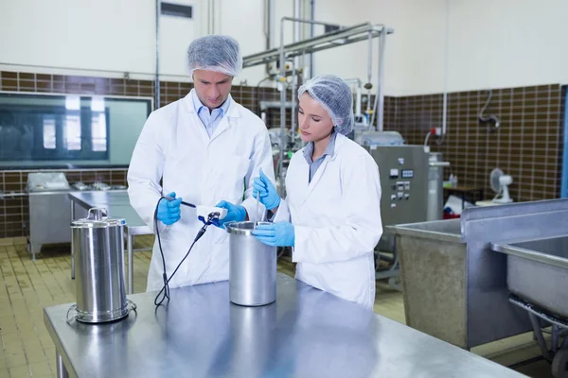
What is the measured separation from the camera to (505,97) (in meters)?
5.77

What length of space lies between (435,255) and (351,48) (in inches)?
196

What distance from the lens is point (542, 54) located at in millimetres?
5383

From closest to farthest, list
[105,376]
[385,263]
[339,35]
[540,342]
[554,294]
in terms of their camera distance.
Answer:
1. [105,376]
2. [554,294]
3. [540,342]
4. [339,35]
5. [385,263]

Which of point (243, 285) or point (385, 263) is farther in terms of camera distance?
point (385, 263)

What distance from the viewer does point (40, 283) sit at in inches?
163

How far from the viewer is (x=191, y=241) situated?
1807 mm

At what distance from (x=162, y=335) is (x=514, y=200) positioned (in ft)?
17.5

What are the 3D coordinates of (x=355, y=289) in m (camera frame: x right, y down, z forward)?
(0.23, 0.32, 1.61)

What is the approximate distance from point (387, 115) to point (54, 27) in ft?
14.5

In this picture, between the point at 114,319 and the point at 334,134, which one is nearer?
the point at 114,319

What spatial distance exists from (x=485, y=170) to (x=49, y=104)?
498cm

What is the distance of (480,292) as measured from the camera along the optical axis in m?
2.37

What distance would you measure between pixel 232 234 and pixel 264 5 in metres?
5.43

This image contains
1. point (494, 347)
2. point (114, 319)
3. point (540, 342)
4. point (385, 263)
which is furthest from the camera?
point (385, 263)

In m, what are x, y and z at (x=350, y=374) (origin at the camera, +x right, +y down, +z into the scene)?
(0.13, 0.37, 1.01)

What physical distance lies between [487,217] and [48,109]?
469 centimetres

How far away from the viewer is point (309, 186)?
1.64m

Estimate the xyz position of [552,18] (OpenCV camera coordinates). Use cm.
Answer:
(279, -177, 526)

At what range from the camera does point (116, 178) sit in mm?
5758

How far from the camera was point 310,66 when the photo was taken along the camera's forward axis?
647 centimetres

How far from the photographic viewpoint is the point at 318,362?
106 cm

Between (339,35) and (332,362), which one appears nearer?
(332,362)
